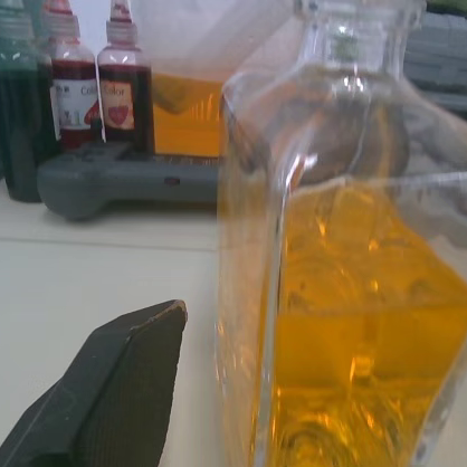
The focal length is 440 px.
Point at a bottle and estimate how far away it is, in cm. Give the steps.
Pixel: (123, 64)
Edges: (100, 79), (150, 74)
Size in the image = sqrt((150 - 100)^2 + (79 - 74)^2) = 50 px
Real size: about 3.6 cm
Depth = focal length * real size / size in the image = 440 * 3.6 / 50 = 31.7 cm
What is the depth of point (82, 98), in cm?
30.9
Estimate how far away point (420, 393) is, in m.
0.097
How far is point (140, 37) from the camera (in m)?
0.366
